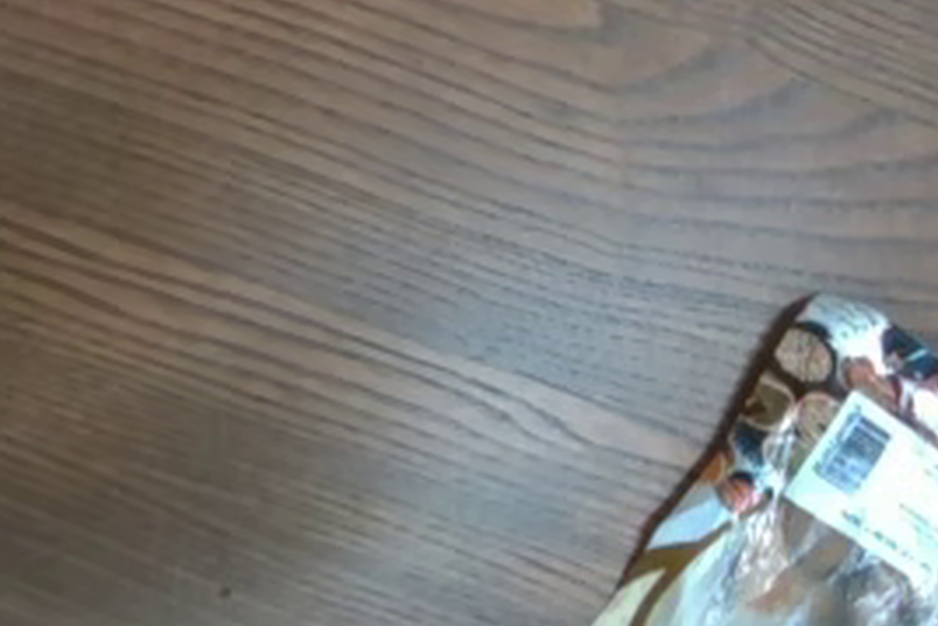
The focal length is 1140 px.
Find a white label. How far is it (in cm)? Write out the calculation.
Pixel: (883, 487)
Opposite edges: (856, 541), (926, 441)
Size in pixels = √((926 − 856)² + (541 − 441)²) = 122 px
Physical size ≈ 3.8 cm
Depth = focal length × physical size ÷ size in pixels = 1140 × 3.8 ÷ 122 = 35.5 cm
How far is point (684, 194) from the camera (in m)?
0.37
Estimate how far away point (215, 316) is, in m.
0.37
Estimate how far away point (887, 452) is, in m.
0.35
